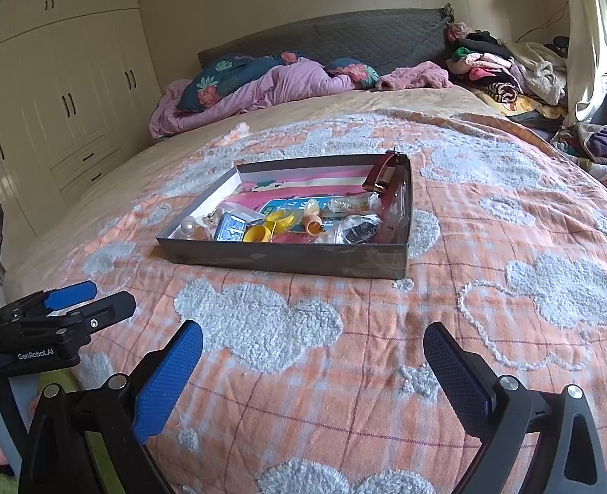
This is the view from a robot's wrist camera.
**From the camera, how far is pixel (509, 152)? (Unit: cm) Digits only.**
40.3

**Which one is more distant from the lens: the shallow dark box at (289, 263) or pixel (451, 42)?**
pixel (451, 42)

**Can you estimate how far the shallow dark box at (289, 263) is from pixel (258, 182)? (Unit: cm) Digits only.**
26.5

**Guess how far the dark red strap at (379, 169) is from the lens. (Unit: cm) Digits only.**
34.9

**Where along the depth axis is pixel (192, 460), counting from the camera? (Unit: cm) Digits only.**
15.5

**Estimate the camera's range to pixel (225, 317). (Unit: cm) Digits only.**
25.4

